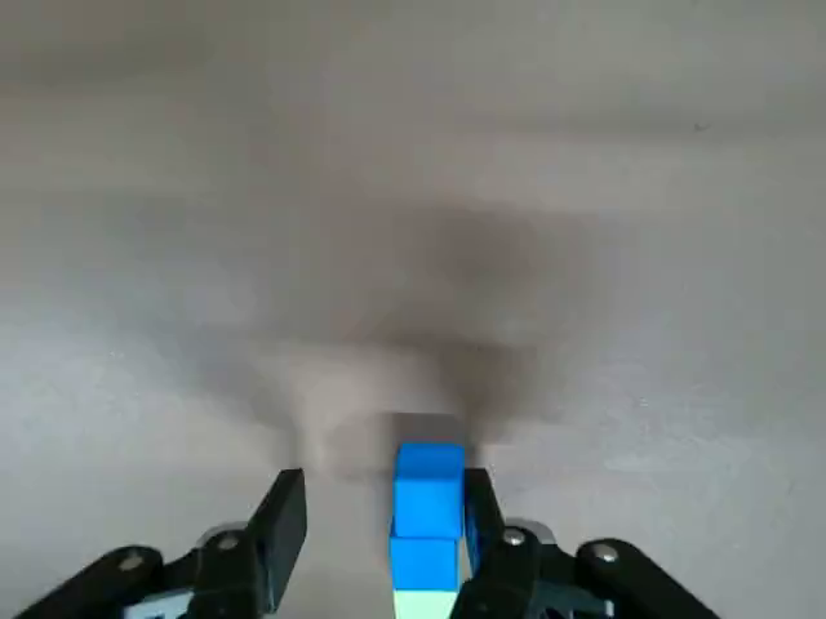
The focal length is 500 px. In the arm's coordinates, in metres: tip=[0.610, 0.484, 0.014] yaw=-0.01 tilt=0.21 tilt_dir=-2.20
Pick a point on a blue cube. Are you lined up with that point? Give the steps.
Blue cube: pixel (429, 497)
Where the gripper would land: (390, 476)
Offset right in the image ≈ 0.015 m
Offset up in the image ≈ 0.009 m, after correcting for the viewing angle (in raw pixels, the point is below the landing spot)
Image right, in the arm's axes = (cos(yaw), sin(yaw)) = (cos(-0.01), sin(-0.01)) = (1.000, -0.010)
Image up, in the arm's axes = (-sin(yaw), cos(yaw)) = (0.010, 1.000)
Move = offset right * image right + offset up * image up = 0.015 * (1.000, -0.010) + 0.009 * (0.010, 1.000) = (0.015, 0.009) m
Target = tip + move = (0.610, 0.484) + (0.015, 0.009) = (0.625, 0.493) m
Length of the move = sqrt(0.015^2 + 0.009^2) = 0.017 m
Lined up (within 0.02 m)? 0.017 < 0.02, so yes
